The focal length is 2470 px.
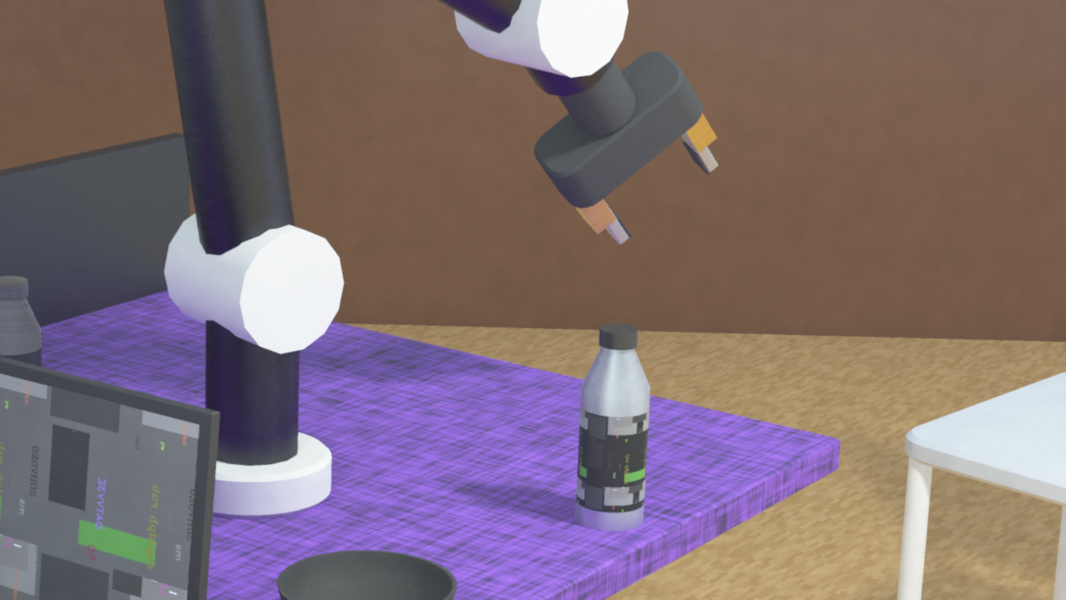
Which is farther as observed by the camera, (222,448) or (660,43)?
(660,43)

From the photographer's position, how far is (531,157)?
487.3 centimetres

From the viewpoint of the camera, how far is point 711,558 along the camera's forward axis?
377.5cm

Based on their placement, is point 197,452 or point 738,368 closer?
point 197,452

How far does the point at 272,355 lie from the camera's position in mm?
1906

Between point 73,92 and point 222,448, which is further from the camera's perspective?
point 73,92

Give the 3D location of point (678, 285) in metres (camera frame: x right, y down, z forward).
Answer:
(0.292, -0.030, 4.956)

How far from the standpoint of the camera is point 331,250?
6.236 ft

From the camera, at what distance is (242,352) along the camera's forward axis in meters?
1.90

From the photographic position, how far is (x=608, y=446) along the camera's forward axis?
1.90 m

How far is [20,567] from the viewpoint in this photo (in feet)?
5.29

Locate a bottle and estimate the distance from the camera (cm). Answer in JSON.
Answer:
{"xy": [613, 435], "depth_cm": 189.7}

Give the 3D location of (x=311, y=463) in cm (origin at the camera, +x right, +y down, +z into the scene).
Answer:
(-17.3, 12.8, 193.6)

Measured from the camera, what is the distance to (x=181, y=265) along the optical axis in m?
1.91

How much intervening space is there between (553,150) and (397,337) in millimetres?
378

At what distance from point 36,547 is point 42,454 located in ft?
0.20

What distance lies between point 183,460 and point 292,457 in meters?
0.42

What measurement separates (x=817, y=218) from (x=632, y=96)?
2.89 m
